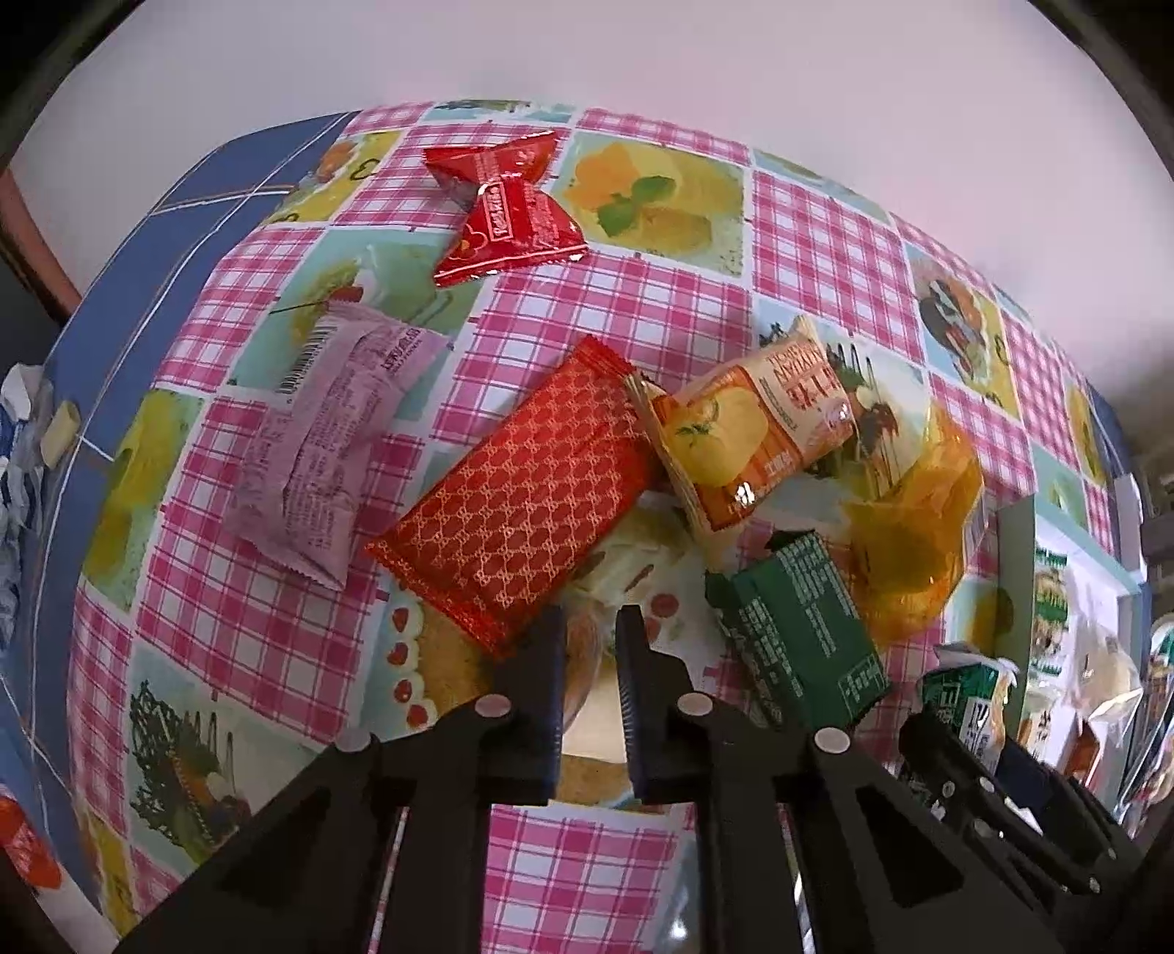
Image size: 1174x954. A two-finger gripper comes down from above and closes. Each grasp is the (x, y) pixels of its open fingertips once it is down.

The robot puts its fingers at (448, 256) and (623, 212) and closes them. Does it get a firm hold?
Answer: No

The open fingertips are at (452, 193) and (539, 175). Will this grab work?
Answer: No

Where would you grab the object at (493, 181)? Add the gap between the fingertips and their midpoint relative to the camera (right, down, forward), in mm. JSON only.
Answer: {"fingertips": [[417, 207], [573, 199]], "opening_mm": 80, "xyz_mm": [-45, -152, 185]}

